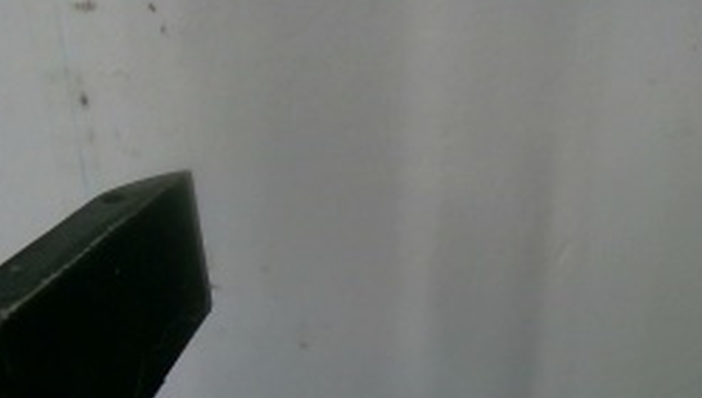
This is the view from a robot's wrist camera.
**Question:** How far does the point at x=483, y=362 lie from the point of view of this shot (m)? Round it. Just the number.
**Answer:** 0.22

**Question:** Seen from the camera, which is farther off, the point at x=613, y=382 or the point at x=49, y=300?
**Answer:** point at x=613, y=382

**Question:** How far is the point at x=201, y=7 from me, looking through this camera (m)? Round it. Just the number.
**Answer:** 0.21

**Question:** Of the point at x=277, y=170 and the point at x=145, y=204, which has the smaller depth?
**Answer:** point at x=145, y=204

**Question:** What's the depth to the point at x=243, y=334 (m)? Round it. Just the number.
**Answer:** 0.24

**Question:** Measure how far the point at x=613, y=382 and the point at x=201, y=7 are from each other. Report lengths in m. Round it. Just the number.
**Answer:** 0.19

